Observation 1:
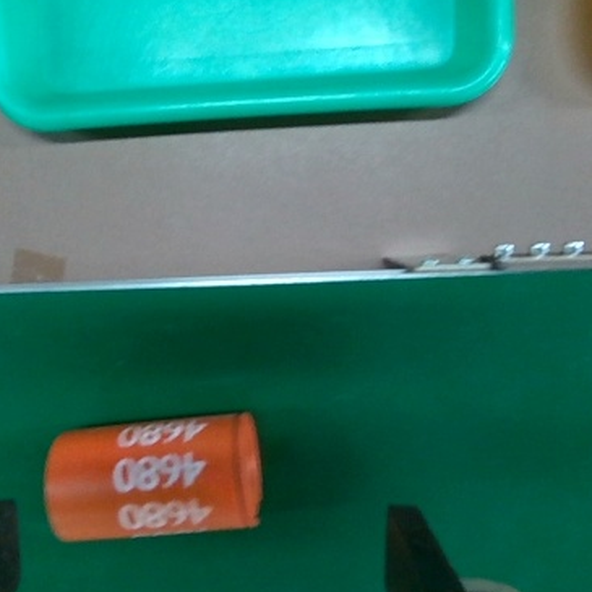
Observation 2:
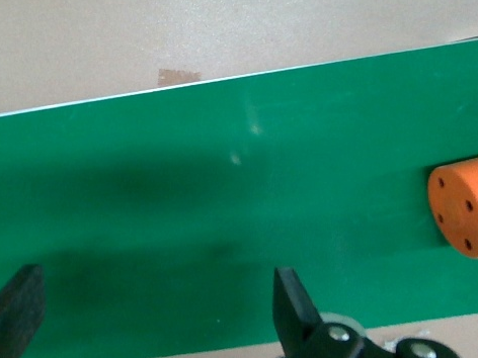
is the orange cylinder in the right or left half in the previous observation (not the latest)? left
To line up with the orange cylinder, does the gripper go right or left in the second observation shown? right
